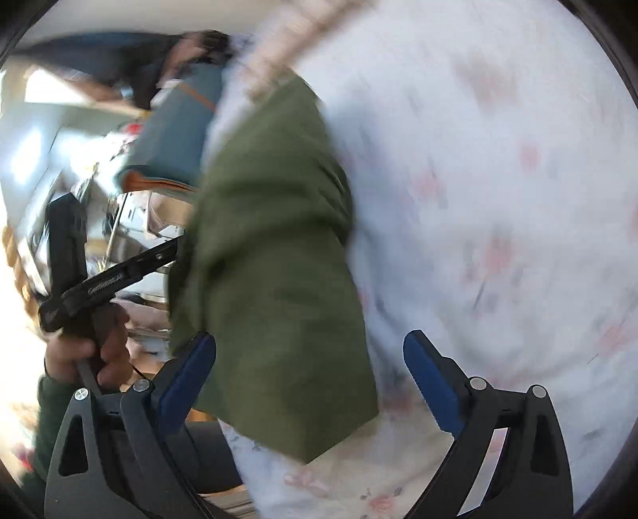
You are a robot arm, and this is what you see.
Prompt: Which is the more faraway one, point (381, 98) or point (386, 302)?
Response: point (381, 98)

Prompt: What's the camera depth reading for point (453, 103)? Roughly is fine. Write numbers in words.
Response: thirteen centimetres

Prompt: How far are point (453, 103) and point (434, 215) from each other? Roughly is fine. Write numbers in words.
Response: nine centimetres

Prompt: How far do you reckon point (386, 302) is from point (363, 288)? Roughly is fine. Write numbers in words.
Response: two centimetres

